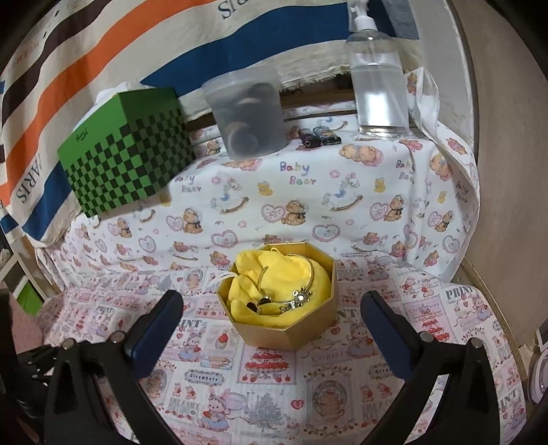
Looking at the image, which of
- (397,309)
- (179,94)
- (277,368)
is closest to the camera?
(277,368)

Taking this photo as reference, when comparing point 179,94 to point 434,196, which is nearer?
point 434,196

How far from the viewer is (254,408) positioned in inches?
5.14

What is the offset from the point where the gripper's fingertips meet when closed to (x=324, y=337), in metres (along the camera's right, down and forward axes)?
(0.048, 0.065, 0.048)

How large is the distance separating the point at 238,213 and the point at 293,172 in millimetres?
87

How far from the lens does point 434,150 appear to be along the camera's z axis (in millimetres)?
180

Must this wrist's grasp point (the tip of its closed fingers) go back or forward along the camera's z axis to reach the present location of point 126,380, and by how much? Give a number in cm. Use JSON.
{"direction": "back", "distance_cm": 8.8}

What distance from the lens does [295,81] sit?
22.5 centimetres

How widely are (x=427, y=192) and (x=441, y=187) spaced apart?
0.026 m

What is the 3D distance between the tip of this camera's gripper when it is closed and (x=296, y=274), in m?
0.110

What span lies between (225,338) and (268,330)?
0.070m

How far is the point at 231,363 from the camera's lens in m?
0.172

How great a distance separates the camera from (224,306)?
0.191 meters

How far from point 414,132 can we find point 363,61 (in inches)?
4.40

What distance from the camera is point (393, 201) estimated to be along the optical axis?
228 mm

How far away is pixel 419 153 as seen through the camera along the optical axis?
0.591 feet

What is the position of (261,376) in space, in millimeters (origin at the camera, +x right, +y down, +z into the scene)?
(-11, 132, 158)

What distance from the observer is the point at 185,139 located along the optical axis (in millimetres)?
287

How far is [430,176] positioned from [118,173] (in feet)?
1.240

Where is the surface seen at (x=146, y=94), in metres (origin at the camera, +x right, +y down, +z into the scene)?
(-0.159, -0.172, 0.187)

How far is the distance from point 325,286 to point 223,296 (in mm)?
106

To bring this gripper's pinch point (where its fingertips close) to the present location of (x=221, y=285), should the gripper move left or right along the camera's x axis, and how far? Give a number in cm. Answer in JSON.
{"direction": "left", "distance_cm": 5.7}

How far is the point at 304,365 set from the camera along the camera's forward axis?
16.0 cm

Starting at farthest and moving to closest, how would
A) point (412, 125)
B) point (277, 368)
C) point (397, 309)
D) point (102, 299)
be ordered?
point (102, 299)
point (412, 125)
point (397, 309)
point (277, 368)

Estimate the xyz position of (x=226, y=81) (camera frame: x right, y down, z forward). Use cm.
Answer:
(-4.9, -16.1, 18.1)

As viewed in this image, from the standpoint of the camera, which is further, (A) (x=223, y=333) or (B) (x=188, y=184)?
(B) (x=188, y=184)

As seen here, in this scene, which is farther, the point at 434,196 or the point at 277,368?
the point at 434,196
